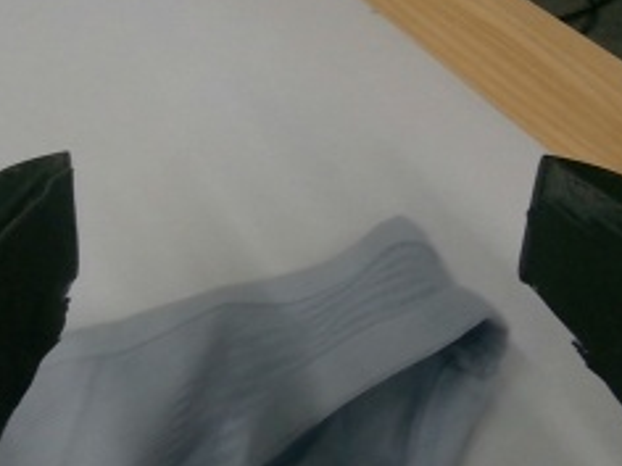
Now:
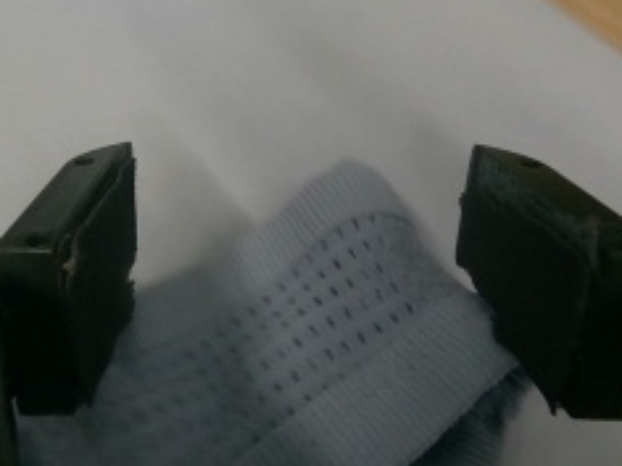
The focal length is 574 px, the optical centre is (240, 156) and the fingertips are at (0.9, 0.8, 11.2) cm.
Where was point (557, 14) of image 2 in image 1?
[538, 148]
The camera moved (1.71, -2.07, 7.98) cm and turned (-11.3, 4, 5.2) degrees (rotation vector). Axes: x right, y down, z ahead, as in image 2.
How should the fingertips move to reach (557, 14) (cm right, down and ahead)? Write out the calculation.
In image 1: (538, 148)
Lens distortion: small
Without the rotation = (538, 148) rotated by (11.3, -4, -5.2) degrees = (489, 10)
Parallax in x = 489 - 557 = -68 px
Pixels from centre = 489 - 240 = 249 px
Depth = (focal length · move right - pixels from centre · move ahead) / parallax = (574 · 1.71 - 249 · 7.98) / (-68) = (981.54 - 1987.02) / (-68) = -1005.48 / (-68) = 14.8 cm
Right of the camera = (x - centre x) · depth / focal length = (557 - 240) · 14.8 / 574 = 8.2 cm
Down from the camera = (y - centre y) · depth / focal length = (14 - 156) · 14.8 / 574 = -3.7 cm
From the fingertips = (right, down, depth) - fingertips = (8.2, -3.7, 14.8) - (0.9, 0.8, 11.2) = (7.3, -4.5, 3.6) cm
Would the fingertips close on that exact spot? no
